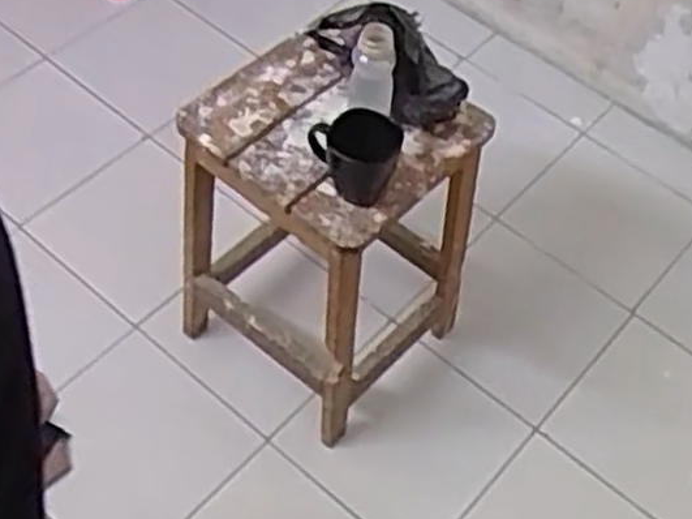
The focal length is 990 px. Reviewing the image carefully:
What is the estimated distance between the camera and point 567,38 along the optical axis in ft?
6.564

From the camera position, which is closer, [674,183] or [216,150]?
[216,150]

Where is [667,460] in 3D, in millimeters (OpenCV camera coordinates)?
(517, 323, 1577)

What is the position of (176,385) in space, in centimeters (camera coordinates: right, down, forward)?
(-27.4, 20.4, 162.0)

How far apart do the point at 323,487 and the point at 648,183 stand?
897 mm

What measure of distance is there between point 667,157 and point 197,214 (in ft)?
3.303

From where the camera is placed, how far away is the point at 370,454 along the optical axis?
1.547 metres

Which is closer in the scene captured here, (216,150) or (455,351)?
(216,150)

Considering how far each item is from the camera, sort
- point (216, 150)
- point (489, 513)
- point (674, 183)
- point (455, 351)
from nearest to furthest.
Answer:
point (216, 150), point (489, 513), point (455, 351), point (674, 183)

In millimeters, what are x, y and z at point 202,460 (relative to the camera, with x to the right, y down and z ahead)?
(-221, 311, 1543)

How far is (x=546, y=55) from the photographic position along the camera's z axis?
6.756 feet

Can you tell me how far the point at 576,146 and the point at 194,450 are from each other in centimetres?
96.4

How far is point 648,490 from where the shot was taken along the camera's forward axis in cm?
154.7

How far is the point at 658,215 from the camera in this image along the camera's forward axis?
187.0 cm

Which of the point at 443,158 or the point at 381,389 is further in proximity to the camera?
the point at 381,389

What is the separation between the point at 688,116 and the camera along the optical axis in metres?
1.927

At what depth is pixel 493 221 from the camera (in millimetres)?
1857

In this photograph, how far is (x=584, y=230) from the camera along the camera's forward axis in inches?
72.67

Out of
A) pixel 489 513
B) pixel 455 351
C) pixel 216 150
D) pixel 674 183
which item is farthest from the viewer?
pixel 674 183

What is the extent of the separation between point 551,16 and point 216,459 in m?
1.106

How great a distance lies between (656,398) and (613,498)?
0.206m

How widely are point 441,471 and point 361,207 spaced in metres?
0.557

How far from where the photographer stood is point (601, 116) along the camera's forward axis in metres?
2.006
